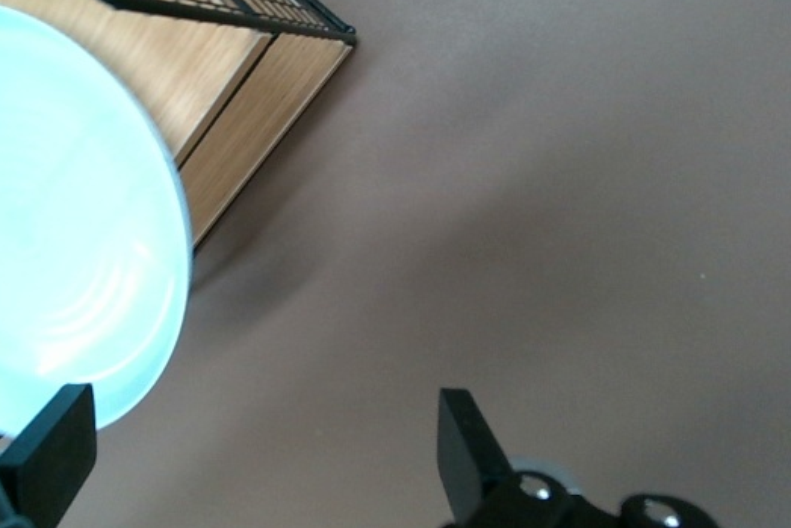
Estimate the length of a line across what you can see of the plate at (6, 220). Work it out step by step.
Real span: about 18.5 cm
Edges: (7, 9), (7, 433)
Apparent span = 433 - 9 = 424 px
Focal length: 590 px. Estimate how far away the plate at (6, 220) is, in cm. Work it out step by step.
Distance = focal length * real span / apparent span = 590 * 18.5 / 424 = 25.7 cm
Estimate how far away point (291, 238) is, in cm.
39.9
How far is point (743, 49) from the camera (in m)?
0.30
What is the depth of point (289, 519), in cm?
45.1
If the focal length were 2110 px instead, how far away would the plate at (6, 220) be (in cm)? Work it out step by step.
Distance = focal length * real span / apparent span = 2110 * 18.5 / 424 = 92.1 cm
